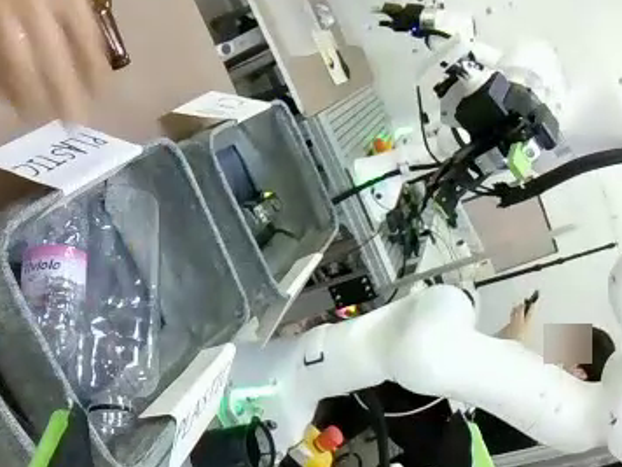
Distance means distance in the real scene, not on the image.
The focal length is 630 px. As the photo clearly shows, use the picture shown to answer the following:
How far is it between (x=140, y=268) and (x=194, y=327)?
92 millimetres

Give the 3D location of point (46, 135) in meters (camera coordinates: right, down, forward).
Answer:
(-0.239, -0.094, 0.539)

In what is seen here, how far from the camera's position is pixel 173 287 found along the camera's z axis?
67.5cm

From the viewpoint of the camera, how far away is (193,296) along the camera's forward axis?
0.680m

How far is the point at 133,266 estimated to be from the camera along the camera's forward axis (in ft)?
2.121

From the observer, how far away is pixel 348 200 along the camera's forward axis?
191.8 centimetres

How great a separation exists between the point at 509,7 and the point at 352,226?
1520 millimetres

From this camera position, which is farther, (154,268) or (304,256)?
(304,256)

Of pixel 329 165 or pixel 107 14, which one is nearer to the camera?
pixel 107 14

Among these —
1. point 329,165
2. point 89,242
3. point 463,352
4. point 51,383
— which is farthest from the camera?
point 329,165

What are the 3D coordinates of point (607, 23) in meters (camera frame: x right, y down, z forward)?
(1.396, -0.993, 2.642)

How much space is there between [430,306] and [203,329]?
14.18 inches

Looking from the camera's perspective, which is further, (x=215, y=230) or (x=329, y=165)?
(x=329, y=165)

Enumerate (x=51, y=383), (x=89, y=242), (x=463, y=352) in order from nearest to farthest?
(x=51, y=383) < (x=89, y=242) < (x=463, y=352)

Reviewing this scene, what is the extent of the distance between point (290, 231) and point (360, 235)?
3.226ft

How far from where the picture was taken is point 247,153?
948 millimetres

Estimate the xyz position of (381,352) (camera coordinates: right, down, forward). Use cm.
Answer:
(10.6, 17.2, 91.1)

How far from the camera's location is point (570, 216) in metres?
2.988

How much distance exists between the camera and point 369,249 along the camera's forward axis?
196.6 centimetres

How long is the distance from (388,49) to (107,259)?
257.4 cm

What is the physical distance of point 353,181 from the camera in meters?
1.924

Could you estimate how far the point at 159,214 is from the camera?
65.4cm

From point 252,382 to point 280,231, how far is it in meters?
0.245
